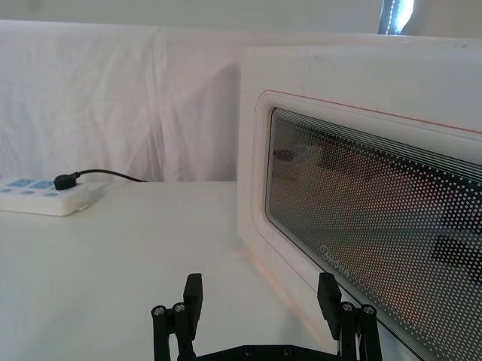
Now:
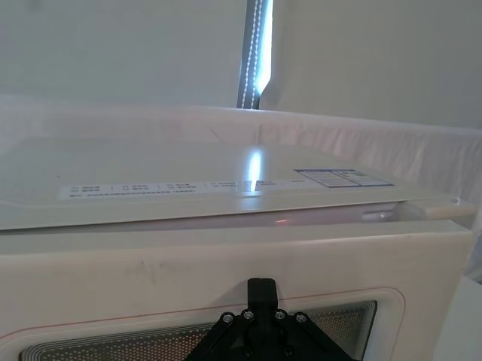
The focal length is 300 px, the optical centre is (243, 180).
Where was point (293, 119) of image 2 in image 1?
[435, 42]
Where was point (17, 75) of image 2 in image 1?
[214, 27]
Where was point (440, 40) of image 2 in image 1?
out of view
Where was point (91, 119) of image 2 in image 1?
[276, 43]
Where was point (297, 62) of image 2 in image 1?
out of view
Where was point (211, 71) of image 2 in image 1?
[355, 13]
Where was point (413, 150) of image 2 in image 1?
out of view
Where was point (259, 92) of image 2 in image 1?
[399, 29]
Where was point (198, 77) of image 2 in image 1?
[343, 19]
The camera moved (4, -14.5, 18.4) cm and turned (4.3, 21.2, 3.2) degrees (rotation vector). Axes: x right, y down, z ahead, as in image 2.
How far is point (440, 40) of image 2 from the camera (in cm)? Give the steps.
Match in image 1: out of view, so can't triangulate
Depth ≈ 98.4 cm
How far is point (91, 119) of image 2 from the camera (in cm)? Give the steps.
Match in image 1: (276, 43)
Lens distortion: small
Without the rotation = (276, 43) rotated by (-4.3, -21.2, -3.2) degrees = (157, 67)
Disparity in x = 157 − 91 = 66 px
Pixels from centre = 157 − 243 = -86 px
Depth = (focal length × move right − pixels from centre × move ahead) / disparity = (300 × 4 − (-86) × 18.4) / 66 = (1200 − (-1582.4)) / 66 = 2782.4 / 66 = 42.2 cm
